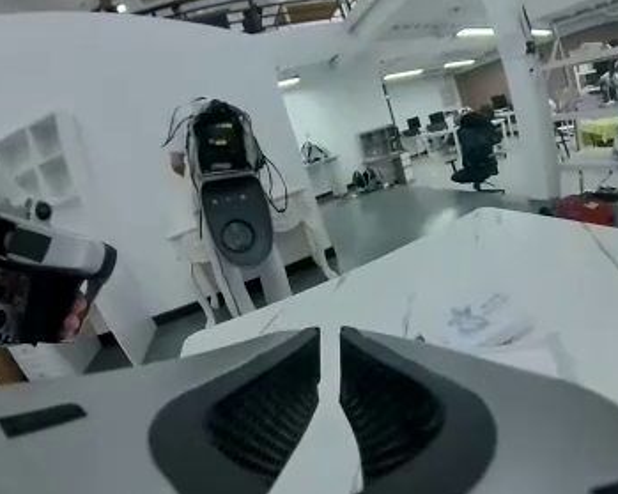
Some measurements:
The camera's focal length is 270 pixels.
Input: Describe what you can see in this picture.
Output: Your gripper is over a white table in a bright workspace, with a device covered in cables standing by a white wall, another handheld device at the left edge, and desks and an office chair in the background.
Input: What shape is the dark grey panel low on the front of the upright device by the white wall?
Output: A long rounded oval
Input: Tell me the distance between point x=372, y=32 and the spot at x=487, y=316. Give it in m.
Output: From point x=372, y=32 to the spot at x=487, y=316 it is 4.07 meters.
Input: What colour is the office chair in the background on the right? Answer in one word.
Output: Black
